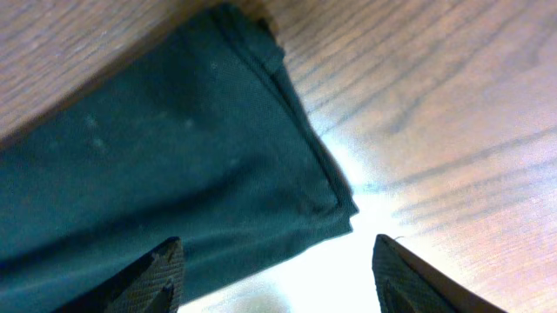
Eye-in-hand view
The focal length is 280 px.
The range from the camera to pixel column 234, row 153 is 15.5 cm.
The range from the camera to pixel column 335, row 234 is 19.0 cm.
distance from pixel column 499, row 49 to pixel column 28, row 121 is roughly 23.8 cm
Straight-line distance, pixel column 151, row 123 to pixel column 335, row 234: 13.3 cm.
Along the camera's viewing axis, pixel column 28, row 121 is 13.8 cm out.
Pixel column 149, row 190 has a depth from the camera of 16.0 cm.
